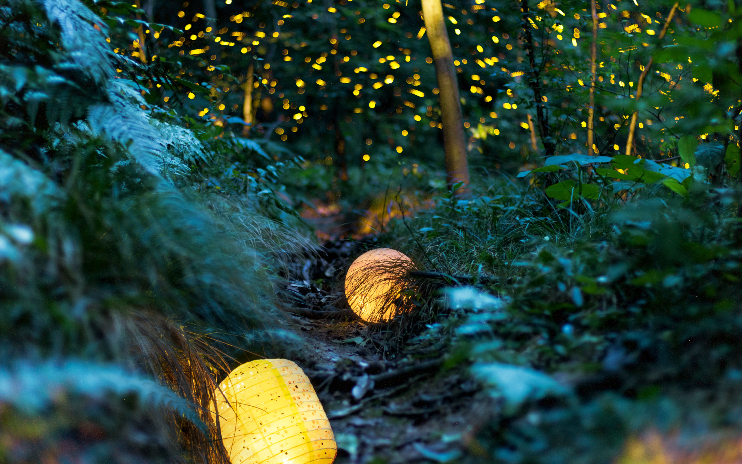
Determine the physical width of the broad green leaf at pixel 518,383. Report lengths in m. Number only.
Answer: 0.11
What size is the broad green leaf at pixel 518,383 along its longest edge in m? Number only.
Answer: 0.23
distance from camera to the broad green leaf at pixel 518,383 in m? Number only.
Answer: 1.24
